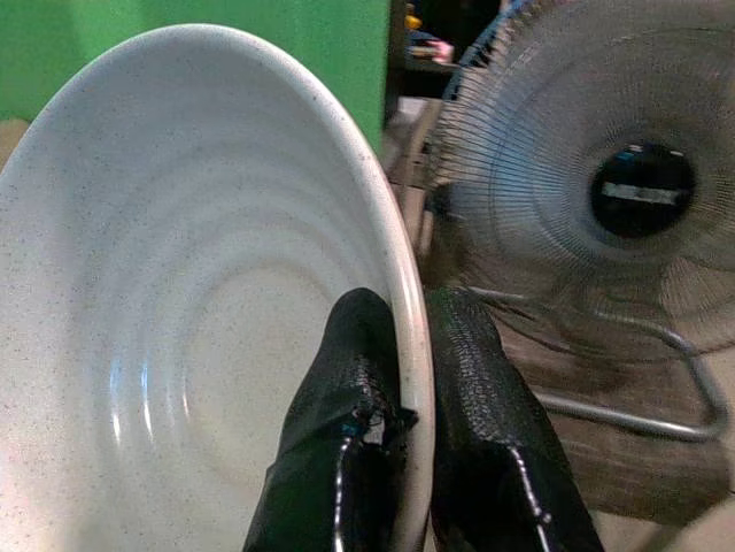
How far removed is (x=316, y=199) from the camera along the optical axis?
0.368 feet

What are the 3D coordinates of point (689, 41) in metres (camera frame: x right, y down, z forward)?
(0.303, -0.216, 0.434)

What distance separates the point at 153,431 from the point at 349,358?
104 mm

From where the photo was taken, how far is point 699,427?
0.609 meters

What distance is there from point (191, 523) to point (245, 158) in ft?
0.335

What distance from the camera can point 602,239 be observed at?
1.697 feet

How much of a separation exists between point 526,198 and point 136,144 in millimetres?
475

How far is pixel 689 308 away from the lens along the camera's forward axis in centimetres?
54.6

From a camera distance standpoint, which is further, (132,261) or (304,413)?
(132,261)

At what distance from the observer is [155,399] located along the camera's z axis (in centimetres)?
14.4

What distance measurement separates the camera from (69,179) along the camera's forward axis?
0.131m

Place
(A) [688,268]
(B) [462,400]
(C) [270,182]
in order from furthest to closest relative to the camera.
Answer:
(A) [688,268] → (C) [270,182] → (B) [462,400]

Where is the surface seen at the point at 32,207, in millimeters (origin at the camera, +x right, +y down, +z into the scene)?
(-94, -18, 130)

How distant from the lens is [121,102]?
0.119 metres

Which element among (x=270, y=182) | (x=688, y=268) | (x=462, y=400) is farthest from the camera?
(x=688, y=268)

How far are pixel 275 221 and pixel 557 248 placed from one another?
1.614 feet

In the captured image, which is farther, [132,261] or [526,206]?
[526,206]

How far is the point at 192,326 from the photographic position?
14.3 cm

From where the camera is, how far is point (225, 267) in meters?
0.138

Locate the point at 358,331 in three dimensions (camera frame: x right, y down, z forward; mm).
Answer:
(-1, 9, 73)

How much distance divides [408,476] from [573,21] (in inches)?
20.61

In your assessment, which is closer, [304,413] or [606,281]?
[304,413]

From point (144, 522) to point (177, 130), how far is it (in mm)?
110
